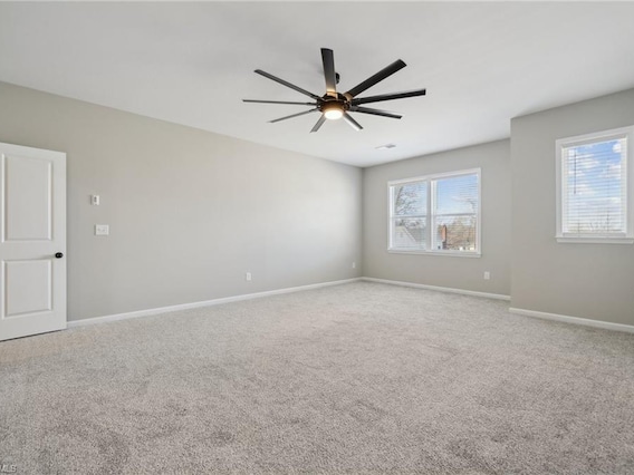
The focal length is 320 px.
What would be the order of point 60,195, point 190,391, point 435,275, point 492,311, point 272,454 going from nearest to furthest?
point 272,454
point 190,391
point 60,195
point 492,311
point 435,275

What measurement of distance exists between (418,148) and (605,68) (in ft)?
9.92

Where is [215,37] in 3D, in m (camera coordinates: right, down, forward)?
(-0.82, -1.64, 2.66)

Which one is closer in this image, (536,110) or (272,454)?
(272,454)

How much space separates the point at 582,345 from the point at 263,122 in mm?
4565

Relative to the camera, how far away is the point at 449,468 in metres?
1.49

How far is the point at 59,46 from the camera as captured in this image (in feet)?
9.19

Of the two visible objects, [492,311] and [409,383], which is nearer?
[409,383]

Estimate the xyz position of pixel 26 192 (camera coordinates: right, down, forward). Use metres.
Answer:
(-3.07, -0.48, 3.50)

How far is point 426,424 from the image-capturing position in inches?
72.3

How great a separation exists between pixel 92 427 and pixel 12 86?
3698mm

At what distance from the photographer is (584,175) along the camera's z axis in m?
3.84

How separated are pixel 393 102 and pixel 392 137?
1.36m

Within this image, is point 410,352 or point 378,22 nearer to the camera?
point 378,22

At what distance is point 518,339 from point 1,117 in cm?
590

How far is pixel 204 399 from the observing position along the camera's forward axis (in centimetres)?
216

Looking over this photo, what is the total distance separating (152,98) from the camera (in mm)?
3858

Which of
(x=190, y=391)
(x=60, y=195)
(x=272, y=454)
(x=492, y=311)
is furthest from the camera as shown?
(x=492, y=311)

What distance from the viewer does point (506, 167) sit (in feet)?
17.3

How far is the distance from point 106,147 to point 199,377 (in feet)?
10.6

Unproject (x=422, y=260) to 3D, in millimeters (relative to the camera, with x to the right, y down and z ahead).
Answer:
(2135, 458, 6425)

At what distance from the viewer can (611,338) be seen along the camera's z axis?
3298 millimetres

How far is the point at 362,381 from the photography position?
2380 mm
